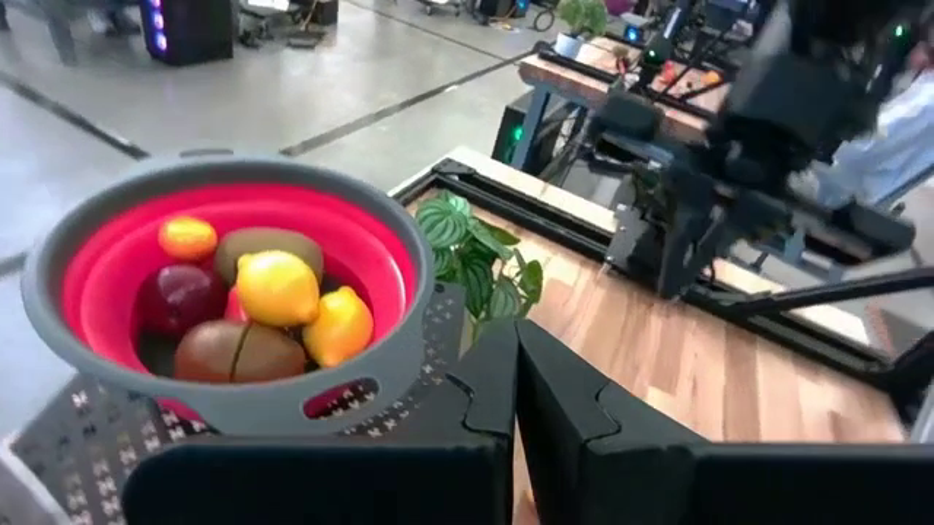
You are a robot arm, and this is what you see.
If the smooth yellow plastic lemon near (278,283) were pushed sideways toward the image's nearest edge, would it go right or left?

Left.

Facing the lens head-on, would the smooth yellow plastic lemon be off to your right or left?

Right.

